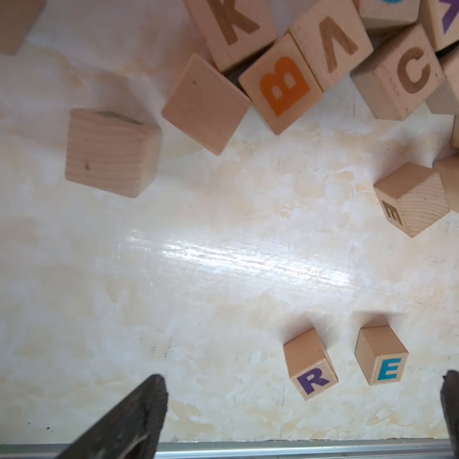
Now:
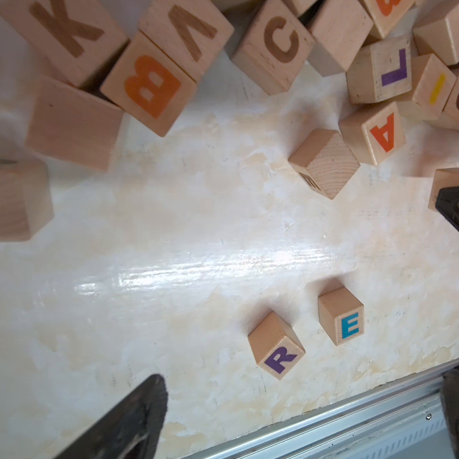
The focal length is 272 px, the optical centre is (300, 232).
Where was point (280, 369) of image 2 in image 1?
[310, 390]
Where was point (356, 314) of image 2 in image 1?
[399, 360]
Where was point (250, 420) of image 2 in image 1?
[259, 429]
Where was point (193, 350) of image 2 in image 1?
[230, 341]
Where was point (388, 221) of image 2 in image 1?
[452, 273]
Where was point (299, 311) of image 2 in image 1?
[338, 336]
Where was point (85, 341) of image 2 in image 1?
[142, 301]
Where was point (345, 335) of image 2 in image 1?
[381, 377]
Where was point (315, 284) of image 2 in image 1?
[362, 314]
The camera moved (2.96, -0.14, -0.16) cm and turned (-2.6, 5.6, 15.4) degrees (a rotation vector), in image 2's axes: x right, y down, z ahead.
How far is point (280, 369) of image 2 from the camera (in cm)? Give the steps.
Same point in image 1: (310, 390)
Lens distortion: small, but non-square pixels can throw off triangulation
Depth by eye ≈ 20.8 cm
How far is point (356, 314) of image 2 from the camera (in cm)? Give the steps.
Same point in image 1: (399, 360)
Lens distortion: small, but non-square pixels can throw off triangulation
Depth by eye ≈ 22.3 cm
